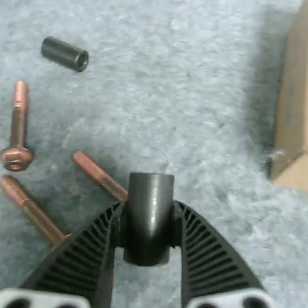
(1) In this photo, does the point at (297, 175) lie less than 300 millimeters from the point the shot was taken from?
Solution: yes
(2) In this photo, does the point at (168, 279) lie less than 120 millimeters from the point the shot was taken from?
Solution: no
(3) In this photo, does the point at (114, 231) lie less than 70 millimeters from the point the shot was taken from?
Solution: no
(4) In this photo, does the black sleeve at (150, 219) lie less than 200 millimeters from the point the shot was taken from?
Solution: yes
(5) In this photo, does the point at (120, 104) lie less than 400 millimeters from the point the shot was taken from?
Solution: yes
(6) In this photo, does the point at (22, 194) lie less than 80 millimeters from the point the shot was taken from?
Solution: no
